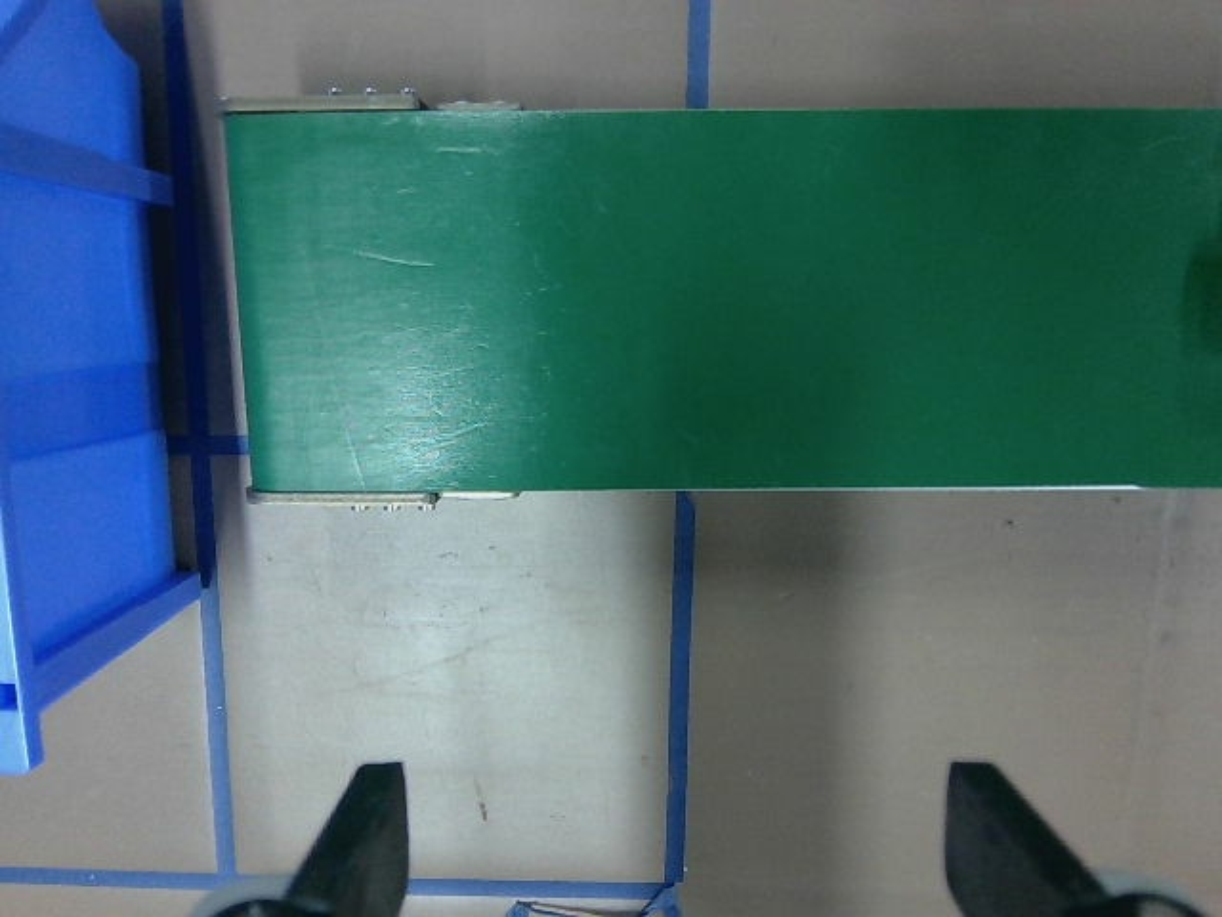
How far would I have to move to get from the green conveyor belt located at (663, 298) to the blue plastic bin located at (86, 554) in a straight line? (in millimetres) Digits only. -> 259
